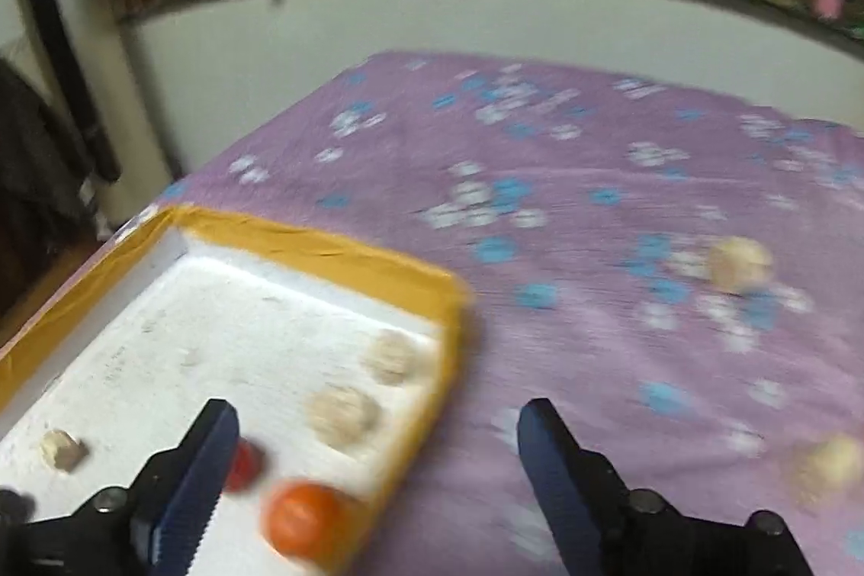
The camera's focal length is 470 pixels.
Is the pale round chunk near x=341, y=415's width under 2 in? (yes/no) yes
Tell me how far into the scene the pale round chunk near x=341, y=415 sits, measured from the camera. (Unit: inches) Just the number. 7.8
